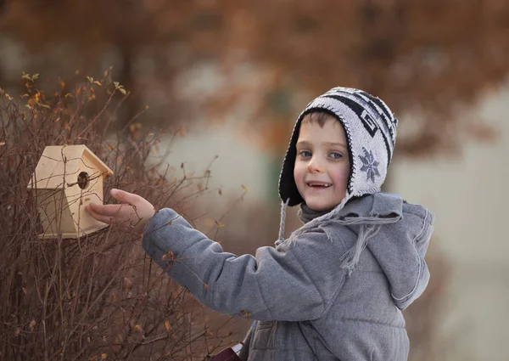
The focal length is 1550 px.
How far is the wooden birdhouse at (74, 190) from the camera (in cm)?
461.3
